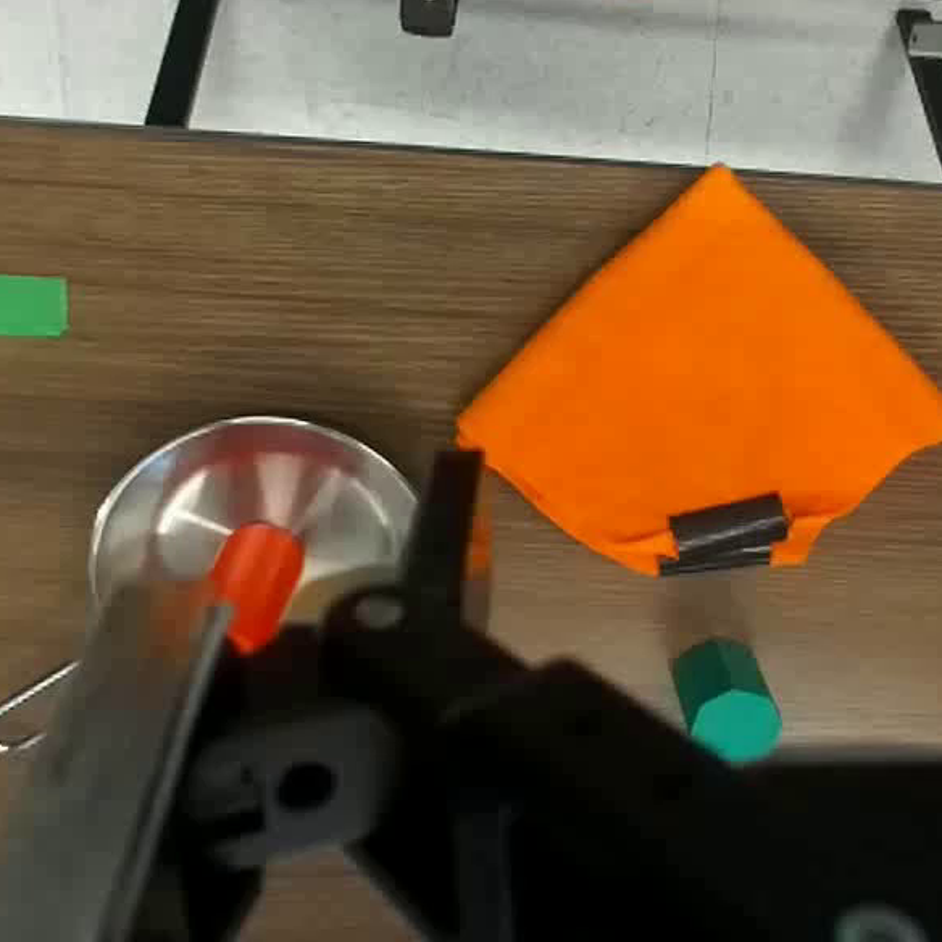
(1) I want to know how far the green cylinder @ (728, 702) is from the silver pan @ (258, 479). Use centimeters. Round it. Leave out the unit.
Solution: 21
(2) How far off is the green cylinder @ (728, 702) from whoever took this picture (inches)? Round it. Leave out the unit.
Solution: 19
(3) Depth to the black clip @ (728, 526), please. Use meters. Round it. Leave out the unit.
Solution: 0.47
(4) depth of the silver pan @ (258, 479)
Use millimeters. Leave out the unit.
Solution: 474
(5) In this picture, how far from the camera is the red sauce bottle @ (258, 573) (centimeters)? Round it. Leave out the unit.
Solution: 45
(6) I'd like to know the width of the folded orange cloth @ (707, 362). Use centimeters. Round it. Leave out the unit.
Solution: 15
